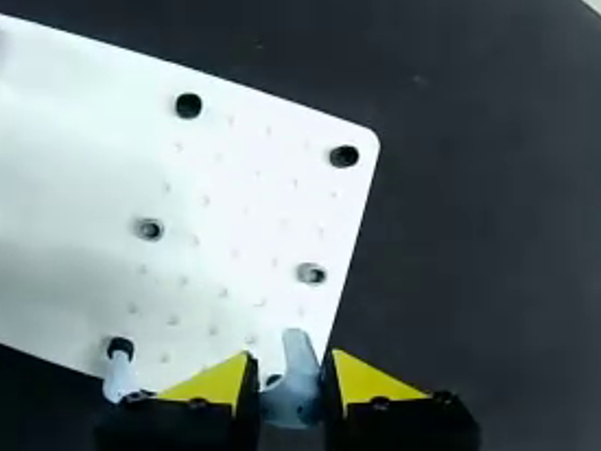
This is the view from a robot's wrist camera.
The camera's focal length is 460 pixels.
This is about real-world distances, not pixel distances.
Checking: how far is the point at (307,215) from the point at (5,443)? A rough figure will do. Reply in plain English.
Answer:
About 21 cm apart.
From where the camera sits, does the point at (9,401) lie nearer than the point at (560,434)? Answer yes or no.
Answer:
Yes
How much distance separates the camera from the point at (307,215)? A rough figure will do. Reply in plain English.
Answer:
I'd estimate 23 cm.
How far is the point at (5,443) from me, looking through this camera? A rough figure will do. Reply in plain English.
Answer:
Roughly 19 cm from the viewpoint.
